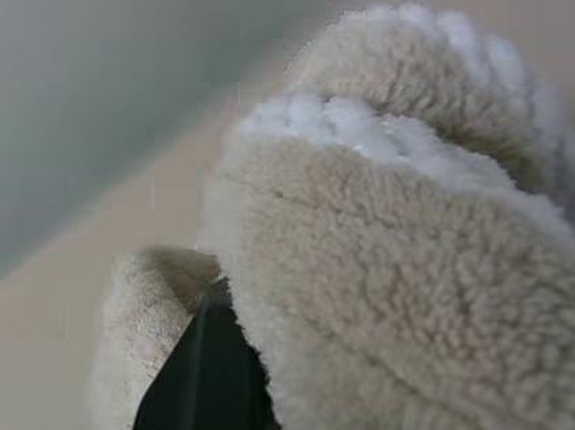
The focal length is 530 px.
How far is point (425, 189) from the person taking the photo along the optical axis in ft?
0.206

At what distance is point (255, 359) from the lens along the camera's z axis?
2.49 inches

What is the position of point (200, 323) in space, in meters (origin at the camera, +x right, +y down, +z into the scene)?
(-0.011, 0.014, 0.067)

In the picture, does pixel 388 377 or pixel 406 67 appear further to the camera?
pixel 406 67

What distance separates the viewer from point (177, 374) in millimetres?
66

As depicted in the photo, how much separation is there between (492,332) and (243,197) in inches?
1.38

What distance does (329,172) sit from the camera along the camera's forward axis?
6.7 centimetres

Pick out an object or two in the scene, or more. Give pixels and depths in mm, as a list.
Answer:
- towel (414, 312): 58 mm

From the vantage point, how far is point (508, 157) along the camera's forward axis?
0.086m

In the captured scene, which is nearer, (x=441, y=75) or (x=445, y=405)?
(x=445, y=405)

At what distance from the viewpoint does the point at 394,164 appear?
6.6 cm

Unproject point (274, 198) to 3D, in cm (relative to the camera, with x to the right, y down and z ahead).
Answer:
(-0.2, -0.2, 7.0)

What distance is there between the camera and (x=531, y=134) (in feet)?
0.287

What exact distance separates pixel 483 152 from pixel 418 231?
0.031 metres

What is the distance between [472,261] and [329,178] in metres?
0.019

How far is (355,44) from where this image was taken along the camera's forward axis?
8.9 cm
